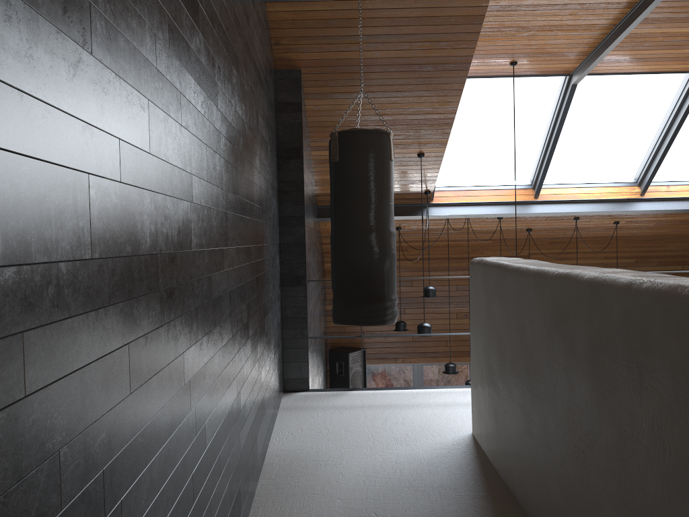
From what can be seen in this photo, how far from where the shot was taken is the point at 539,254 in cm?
913

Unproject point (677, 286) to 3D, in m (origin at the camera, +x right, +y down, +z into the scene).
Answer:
(0.79, 0.07, 1.42)

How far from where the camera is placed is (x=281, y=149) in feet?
15.9

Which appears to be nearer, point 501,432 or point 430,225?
point 501,432

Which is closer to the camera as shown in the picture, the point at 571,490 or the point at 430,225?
the point at 571,490

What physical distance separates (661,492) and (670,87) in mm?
6079

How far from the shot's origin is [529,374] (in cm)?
254

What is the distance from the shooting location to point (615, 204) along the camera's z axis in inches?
289

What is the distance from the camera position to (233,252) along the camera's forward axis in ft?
8.06

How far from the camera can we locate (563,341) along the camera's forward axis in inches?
82.6

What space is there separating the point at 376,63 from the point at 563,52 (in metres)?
1.98

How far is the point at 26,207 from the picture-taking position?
30.2 inches

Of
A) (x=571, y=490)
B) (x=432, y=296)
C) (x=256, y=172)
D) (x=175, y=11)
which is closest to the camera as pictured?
(x=175, y=11)

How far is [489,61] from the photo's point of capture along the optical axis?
574cm

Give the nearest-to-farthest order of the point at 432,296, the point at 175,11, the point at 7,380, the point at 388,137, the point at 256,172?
the point at 7,380
the point at 175,11
the point at 256,172
the point at 388,137
the point at 432,296

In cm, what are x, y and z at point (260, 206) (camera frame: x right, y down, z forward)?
(-49, -30, 348)

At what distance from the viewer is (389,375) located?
1007 centimetres

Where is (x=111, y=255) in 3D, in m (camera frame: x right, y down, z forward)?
(-0.42, 0.00, 1.06)

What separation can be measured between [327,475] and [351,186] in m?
1.73

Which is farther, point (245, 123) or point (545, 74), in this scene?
point (545, 74)

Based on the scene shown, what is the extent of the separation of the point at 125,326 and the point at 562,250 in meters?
8.71

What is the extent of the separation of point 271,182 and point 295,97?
38.3 inches

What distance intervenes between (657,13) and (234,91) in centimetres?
401
